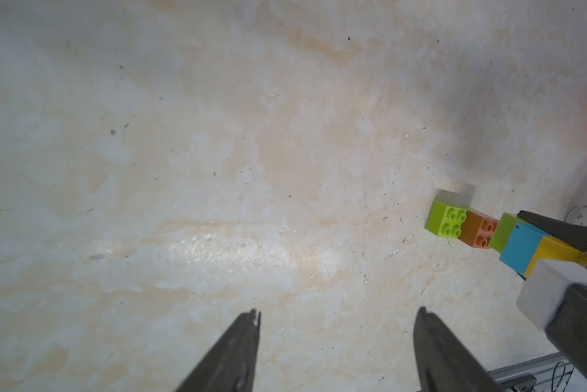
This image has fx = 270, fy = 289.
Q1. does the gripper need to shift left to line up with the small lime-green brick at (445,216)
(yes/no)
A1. no

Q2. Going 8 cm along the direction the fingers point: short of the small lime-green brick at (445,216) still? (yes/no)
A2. yes

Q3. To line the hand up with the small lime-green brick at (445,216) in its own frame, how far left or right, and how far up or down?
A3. right: 12.0 cm and down: 8.1 cm

